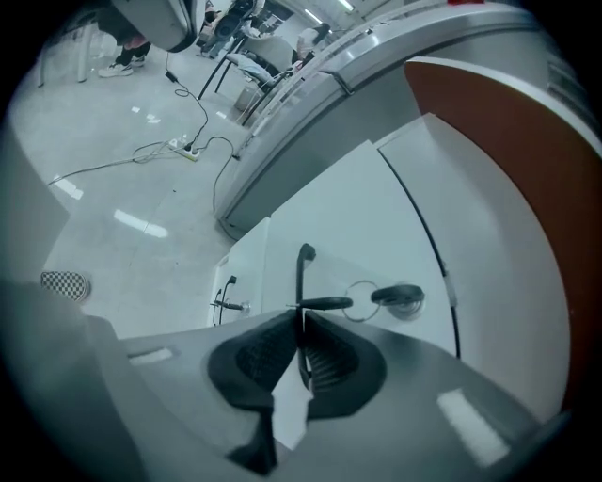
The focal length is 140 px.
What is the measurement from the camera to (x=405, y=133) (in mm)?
110

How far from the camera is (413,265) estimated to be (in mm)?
77

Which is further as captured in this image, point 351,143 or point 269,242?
point 351,143

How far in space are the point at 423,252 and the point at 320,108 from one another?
1.130 ft

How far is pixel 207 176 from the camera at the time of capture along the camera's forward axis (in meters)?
0.656

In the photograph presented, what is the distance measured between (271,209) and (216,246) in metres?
0.301

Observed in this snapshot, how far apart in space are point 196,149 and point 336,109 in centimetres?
79.3

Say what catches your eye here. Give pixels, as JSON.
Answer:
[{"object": "key ring", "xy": [362, 301]}, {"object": "drawer handle", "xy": [299, 273]}, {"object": "lock", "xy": [400, 296]}]

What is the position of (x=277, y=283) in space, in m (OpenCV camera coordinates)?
(-0.027, 0.049, 0.157)

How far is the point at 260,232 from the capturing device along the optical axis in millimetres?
243

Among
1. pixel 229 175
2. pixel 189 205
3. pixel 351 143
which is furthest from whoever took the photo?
pixel 229 175

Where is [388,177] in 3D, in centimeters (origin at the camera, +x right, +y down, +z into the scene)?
(7.7, -5.6, 10.9)

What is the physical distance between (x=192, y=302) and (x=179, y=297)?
0.052 metres

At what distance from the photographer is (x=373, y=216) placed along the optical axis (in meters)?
0.118

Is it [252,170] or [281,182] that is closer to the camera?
[252,170]

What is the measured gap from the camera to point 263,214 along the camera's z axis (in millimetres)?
592

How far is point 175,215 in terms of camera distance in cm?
48.9

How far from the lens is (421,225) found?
0.262ft
